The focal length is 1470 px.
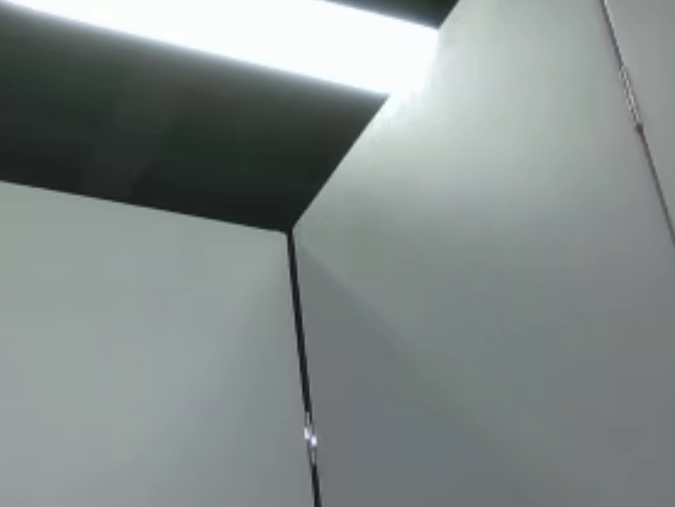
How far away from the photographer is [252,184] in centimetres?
381.4

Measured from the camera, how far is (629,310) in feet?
2.491

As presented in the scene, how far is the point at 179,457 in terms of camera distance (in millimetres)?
1034

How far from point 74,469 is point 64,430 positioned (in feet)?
0.096

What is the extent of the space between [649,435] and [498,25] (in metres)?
0.338

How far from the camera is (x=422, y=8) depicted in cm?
338.8

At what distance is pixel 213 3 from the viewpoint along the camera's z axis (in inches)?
123.02

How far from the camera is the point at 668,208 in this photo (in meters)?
0.744

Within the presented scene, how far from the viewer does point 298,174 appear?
12.453ft

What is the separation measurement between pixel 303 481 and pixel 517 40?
35.4 centimetres

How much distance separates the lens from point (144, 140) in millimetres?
3623

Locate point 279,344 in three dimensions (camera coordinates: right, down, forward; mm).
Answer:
(-45, 70, 1132)

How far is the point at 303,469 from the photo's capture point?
1.071m

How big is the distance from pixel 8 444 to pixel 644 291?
1.486 feet

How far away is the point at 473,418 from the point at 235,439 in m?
0.237

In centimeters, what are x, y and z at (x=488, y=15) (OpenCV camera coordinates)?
(10.0, -15.8, 97.7)

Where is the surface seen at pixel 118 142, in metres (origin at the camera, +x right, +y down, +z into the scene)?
(-0.542, -0.274, 3.624)

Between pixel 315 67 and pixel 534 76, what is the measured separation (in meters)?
2.452
